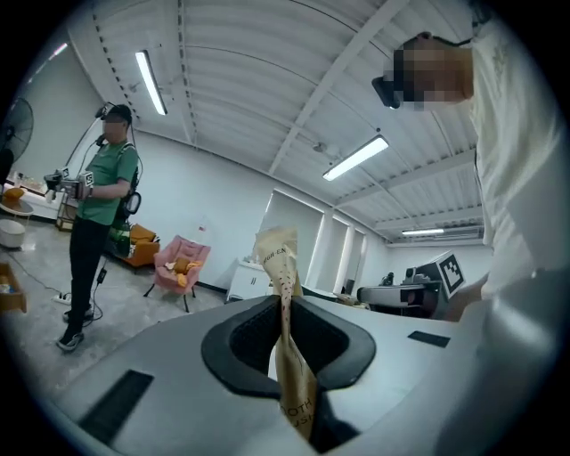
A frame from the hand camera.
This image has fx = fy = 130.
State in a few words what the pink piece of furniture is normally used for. Sitting on
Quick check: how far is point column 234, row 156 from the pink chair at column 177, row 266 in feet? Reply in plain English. They're about 8.3 feet apart.
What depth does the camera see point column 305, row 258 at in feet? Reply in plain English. 11.6 feet.
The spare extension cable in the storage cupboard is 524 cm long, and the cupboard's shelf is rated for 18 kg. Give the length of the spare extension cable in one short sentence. The spare extension cable is 524 cm long.
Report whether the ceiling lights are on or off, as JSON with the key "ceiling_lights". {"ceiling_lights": "on"}
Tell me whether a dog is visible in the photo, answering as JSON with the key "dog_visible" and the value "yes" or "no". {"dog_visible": "no"}
